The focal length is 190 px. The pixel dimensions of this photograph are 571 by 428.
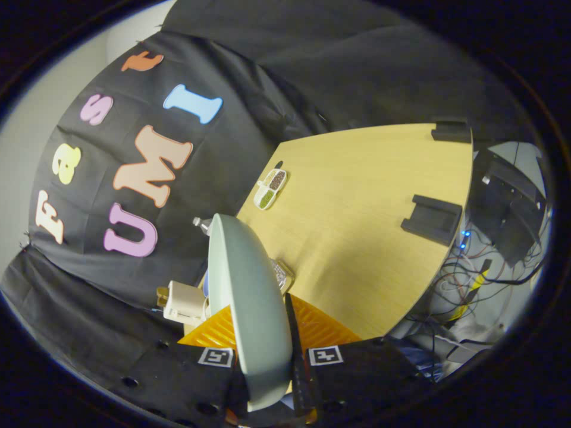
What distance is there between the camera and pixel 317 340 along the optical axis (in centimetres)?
7.6

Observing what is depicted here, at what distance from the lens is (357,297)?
0.267 m

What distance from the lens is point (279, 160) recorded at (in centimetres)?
77.5

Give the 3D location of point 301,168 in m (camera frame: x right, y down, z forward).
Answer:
(0.052, -0.167, 0.607)

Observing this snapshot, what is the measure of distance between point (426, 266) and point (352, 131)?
453mm

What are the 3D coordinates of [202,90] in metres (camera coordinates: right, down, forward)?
(-0.396, -0.720, 0.718)

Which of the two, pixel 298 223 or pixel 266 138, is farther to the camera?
pixel 266 138

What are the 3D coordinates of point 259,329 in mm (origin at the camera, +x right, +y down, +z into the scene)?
(-11, 57, 69)

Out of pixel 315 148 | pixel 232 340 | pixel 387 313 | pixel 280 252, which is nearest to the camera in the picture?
pixel 232 340

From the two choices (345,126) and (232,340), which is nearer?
(232,340)

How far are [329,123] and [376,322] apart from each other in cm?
112.1

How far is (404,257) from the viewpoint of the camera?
0.245 m

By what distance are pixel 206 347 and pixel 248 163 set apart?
0.950m

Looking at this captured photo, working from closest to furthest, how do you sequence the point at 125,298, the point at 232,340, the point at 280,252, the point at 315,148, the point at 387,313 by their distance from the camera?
the point at 232,340, the point at 387,313, the point at 280,252, the point at 315,148, the point at 125,298

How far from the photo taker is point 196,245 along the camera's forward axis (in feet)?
3.178

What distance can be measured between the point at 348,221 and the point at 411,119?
713mm

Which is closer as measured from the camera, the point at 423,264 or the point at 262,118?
the point at 423,264

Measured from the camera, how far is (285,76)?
0.760 meters

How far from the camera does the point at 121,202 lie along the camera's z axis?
71.6cm

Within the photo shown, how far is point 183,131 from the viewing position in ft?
2.536

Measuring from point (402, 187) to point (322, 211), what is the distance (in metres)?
0.194

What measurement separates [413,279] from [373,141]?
0.361 meters

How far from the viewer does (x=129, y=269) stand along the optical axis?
0.793m
